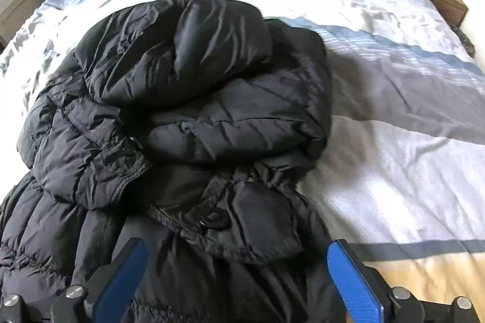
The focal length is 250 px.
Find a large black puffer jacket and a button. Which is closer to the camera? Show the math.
Large black puffer jacket: at (179, 127), depth ≈ 27.8 cm
Button: at (215, 218), depth ≈ 23.9 cm
Comparison: 23.9 < 27.8
Closer to the camera: button
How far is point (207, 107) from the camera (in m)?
0.284
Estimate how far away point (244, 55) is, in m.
0.282
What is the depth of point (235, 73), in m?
0.286
